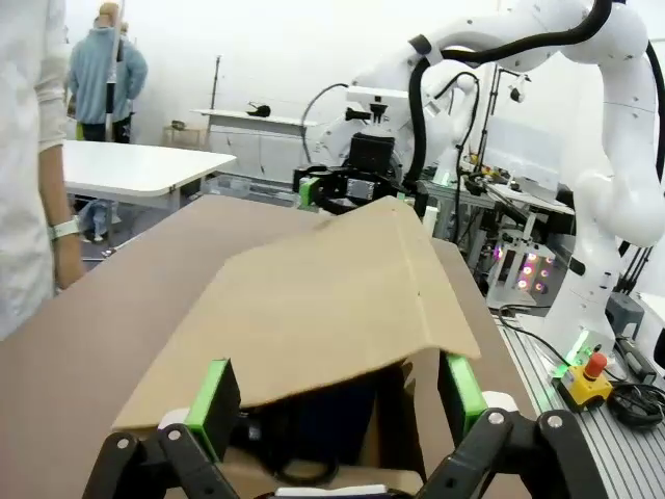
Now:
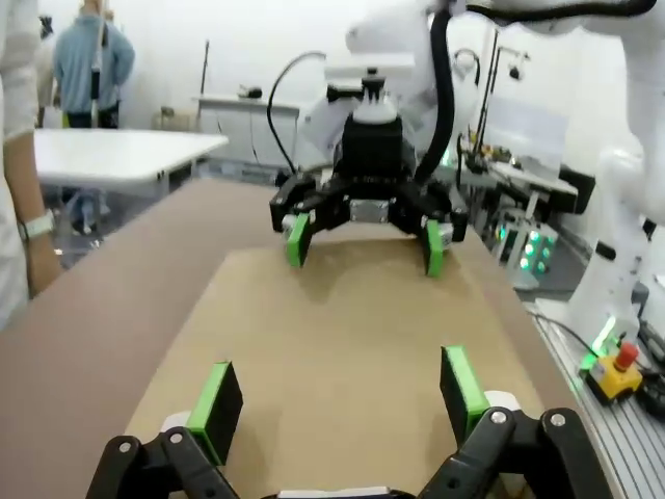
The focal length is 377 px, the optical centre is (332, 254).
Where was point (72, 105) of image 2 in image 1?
[86, 116]
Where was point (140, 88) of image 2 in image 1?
[152, 102]
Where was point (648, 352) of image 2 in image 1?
[625, 365]
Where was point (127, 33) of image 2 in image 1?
[140, 47]
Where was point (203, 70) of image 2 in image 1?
[213, 86]
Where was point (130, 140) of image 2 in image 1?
[145, 154]
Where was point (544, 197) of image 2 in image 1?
[543, 217]
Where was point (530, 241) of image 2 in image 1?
[528, 262]
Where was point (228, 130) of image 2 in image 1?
[237, 146]
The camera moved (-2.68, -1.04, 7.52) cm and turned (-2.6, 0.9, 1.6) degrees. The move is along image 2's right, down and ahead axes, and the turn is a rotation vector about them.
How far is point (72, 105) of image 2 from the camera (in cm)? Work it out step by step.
Same point in image 1: (86, 116)
Lens distortion: too large to triangulate
Estimated depth ≈ 189.1 cm
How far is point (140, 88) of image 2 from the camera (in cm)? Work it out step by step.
Same point in image 1: (152, 102)
Lens distortion: too large to triangulate
Estimated depth ≈ 345.8 cm
